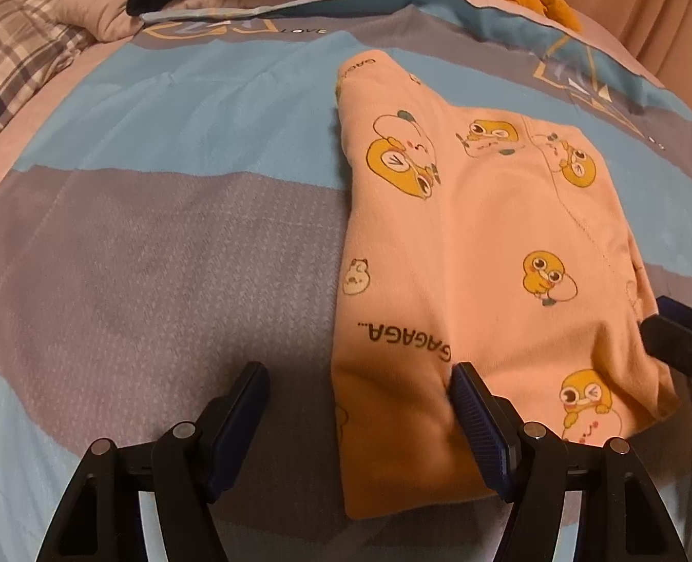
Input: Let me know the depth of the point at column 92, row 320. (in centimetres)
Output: 11.6
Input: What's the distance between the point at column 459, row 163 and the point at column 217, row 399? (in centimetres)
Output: 15.2
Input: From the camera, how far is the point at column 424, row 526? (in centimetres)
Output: 8.7
